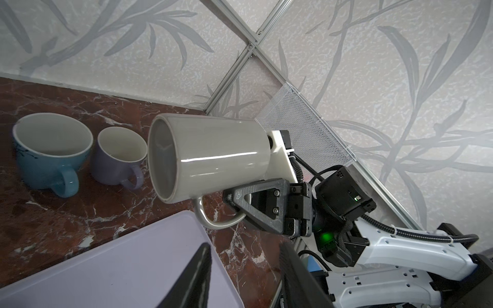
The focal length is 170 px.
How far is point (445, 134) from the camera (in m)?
0.522
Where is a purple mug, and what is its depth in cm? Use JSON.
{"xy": [124, 151], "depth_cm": 38.7}
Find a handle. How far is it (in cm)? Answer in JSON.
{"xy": [65, 188], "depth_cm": 24.7}
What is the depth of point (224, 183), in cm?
16.1
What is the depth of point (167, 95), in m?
0.707
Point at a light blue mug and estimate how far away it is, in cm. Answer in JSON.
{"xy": [52, 139], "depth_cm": 28.2}
